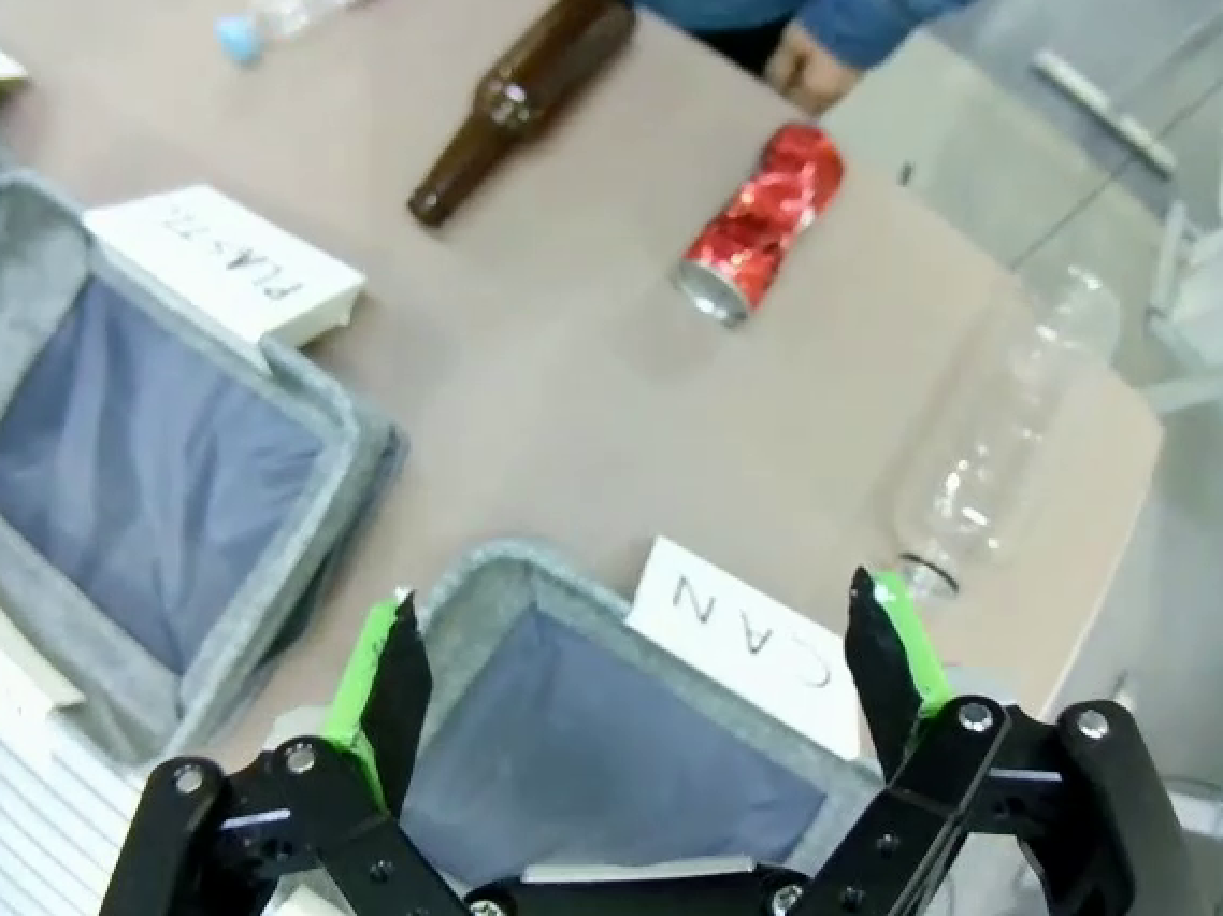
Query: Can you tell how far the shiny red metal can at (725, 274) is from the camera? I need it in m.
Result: The camera is 0.424 m from the shiny red metal can at (725, 274).
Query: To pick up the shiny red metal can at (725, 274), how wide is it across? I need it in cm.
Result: Around 4.3 cm, I'd say.
